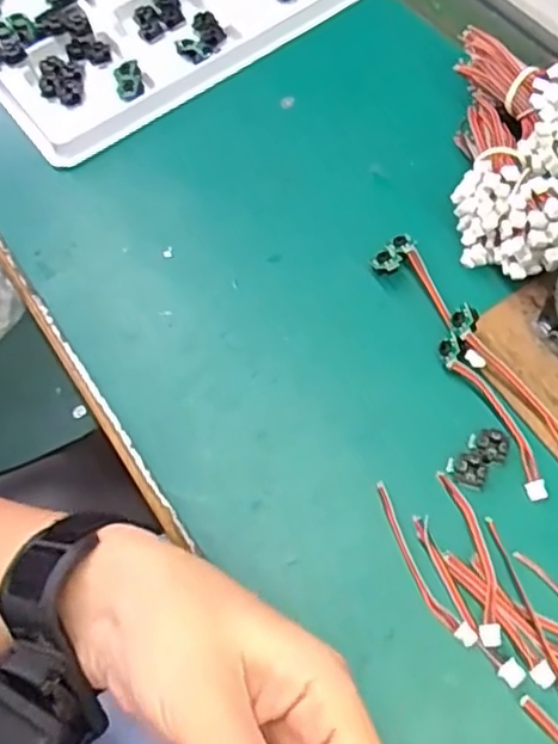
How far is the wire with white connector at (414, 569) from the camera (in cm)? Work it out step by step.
Opposite edges: (378, 483), (468, 646)
True span ≈ 8.1 cm
Span in the image = √((468 − 378)² + (646 − 483)²) = 186 px
Focal length ≈ 730 px
Depth = focal length × true span ÷ span in the image = 730 × 8.1 ÷ 186 = 31.8 cm
